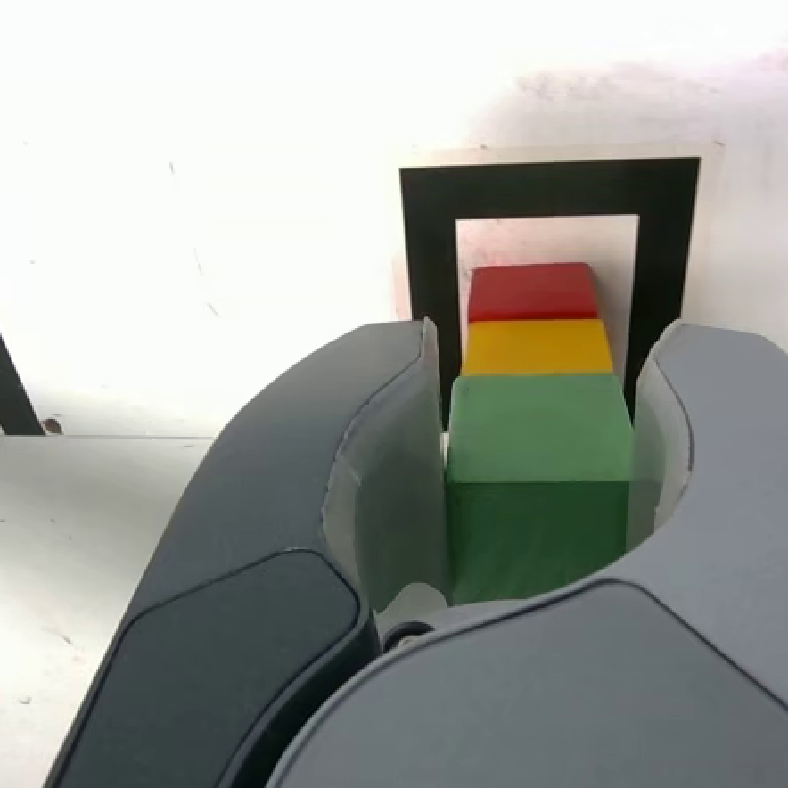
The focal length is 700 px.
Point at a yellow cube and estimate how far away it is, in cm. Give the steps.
Position in the image: (537, 346)
Edge pixels: (467, 348), (608, 345)
Size in the image = √((608 − 467)² + (348 − 345)²) = 141 px
True size ≈ 3.9 cm
Distance = focal length × true size / size in the image = 700 × 3.9 / 141 = 19.4 cm
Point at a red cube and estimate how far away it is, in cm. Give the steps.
Position in the image: (549, 291)
Edge pixels: (470, 293), (593, 290)
Size in the image = √((593 − 470)² + (293 − 290)²) = 123 px
True size ≈ 4.0 cm
Distance = focal length × true size / size in the image = 700 × 4.0 / 123 = 22.8 cm
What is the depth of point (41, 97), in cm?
23.0
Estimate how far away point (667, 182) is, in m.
0.23
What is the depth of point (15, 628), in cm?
38.1
